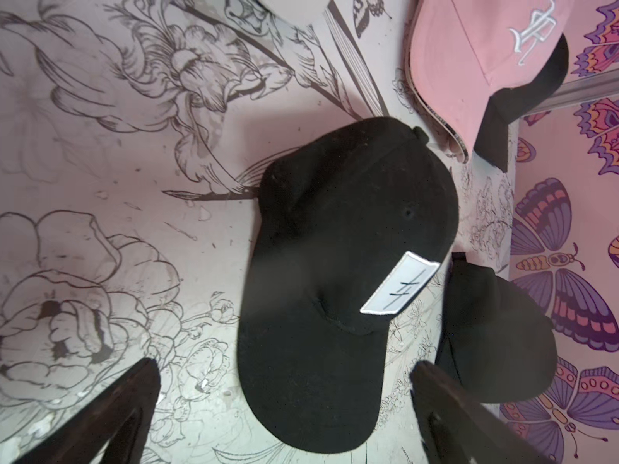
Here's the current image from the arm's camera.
How much distance separates the camera from the point at (x=231, y=370), in millimeters?
approx. 157 millimetres

How much distance separates the camera from the point at (x=2, y=292), in millimeters?
approx. 90 millimetres

How much distance separates the camera from the point at (x=122, y=107), in millimeters?
approx. 113 millimetres

How much distance separates the camera from the point at (x=128, y=53), in millimeters?
approx. 114 millimetres

How much distance separates the camera from the point at (x=593, y=83), in millimeters?
approx. 576 millimetres

How much distance separates the camera from the point at (x=14, y=130), in millimeters?
approx. 90 millimetres

